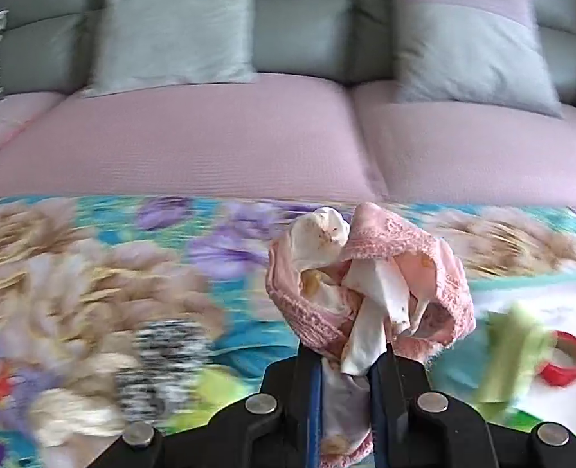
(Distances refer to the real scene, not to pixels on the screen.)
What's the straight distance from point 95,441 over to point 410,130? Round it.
Around 0.66 m
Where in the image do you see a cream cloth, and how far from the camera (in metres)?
74,418, 0.21 m
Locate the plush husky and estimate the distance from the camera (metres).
No plush husky in view, so I can't say.
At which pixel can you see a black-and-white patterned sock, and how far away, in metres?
164,364, 0.26 m
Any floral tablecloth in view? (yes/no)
Yes
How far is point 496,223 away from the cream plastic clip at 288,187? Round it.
No cream plastic clip in view, so I can't say.
